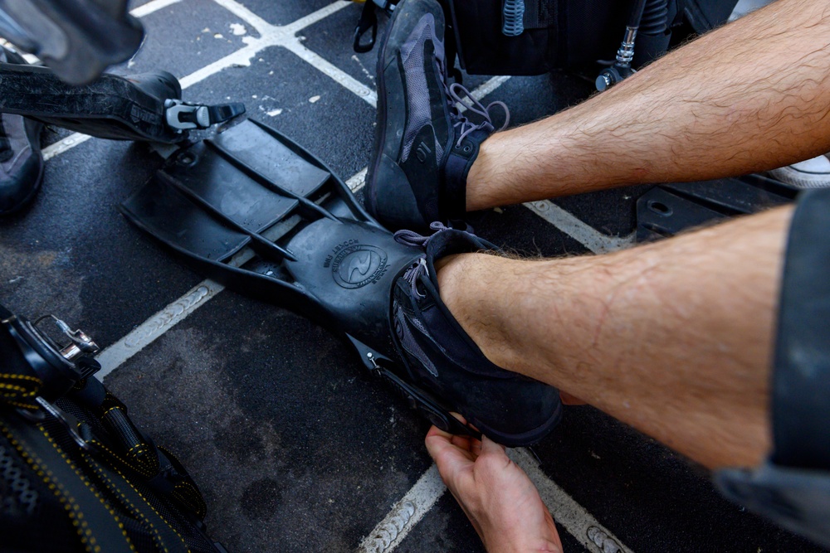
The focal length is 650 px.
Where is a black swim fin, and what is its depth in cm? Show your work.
Position in the image: (285, 241)
Endpoints: (173, 154), (475, 433)
Apparent size = √((475 - 173)² + (433 - 154)²) = 411 px
Physical size ≈ 46.0 cm
Distance = focal length × physical size / apparent size = 650 × 46.0 / 411 = 72.7 cm
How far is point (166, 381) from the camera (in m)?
0.672
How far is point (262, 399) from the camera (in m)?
0.663
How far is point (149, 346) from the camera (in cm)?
69.3
